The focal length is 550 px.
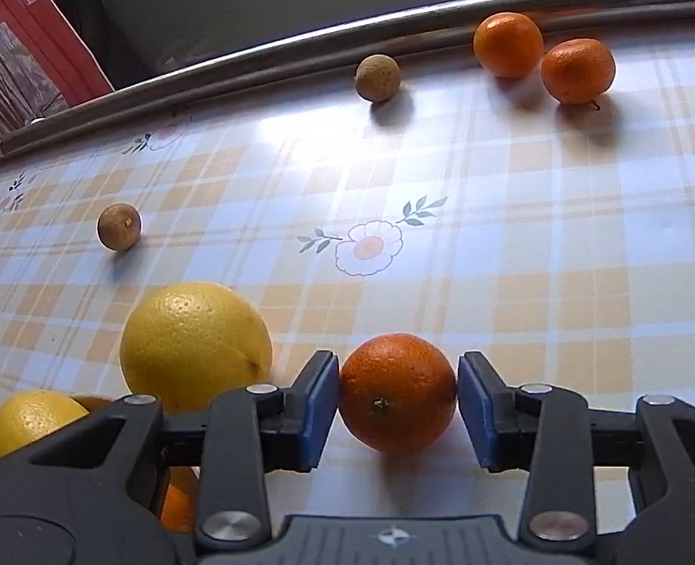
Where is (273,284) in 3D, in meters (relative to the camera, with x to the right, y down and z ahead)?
(-0.034, 0.001, 0.255)

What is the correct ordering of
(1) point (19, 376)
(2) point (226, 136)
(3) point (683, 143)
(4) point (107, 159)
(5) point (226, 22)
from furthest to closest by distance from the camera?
(5) point (226, 22) → (4) point (107, 159) → (2) point (226, 136) → (1) point (19, 376) → (3) point (683, 143)

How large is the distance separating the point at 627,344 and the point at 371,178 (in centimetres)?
14.9

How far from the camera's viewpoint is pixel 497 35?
0.256 metres

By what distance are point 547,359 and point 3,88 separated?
978mm

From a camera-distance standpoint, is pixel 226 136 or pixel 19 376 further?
pixel 226 136

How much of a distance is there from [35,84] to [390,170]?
87.4 centimetres

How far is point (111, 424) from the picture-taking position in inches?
3.38

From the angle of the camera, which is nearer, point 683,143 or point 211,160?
point 683,143

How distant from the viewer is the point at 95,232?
1.157ft

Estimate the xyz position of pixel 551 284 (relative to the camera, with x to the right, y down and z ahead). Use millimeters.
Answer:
(75, 1, 196)

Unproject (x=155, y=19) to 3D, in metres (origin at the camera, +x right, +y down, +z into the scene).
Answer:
(-0.601, -0.778, 1.494)

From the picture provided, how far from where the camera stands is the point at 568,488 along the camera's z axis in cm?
6.6

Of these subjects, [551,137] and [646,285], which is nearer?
[646,285]

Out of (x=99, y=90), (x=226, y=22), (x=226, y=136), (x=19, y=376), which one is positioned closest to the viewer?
(x=19, y=376)

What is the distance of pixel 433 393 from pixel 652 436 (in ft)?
0.221

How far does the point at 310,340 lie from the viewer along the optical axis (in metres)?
0.227

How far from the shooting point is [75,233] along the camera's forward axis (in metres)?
0.363

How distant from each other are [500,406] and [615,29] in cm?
25.8

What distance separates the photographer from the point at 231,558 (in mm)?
55

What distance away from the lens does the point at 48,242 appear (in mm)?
375

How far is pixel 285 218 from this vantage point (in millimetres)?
278

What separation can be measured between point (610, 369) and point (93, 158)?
0.421 meters
